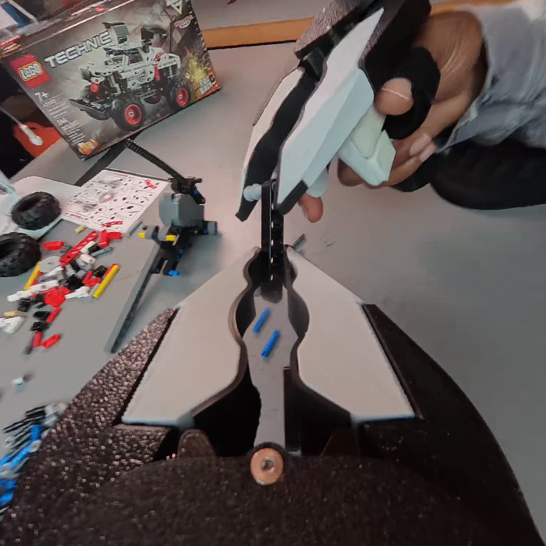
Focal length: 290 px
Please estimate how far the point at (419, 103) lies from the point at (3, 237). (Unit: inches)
Around 17.3 inches
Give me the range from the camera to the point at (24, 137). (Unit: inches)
Around 70.5 inches
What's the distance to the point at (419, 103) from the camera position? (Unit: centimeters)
Around 13.7 centimeters
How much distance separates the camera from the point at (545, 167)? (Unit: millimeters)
Around 252 millimeters
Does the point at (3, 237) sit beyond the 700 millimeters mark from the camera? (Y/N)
N
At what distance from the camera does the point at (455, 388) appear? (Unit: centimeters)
Around 6.8 centimeters
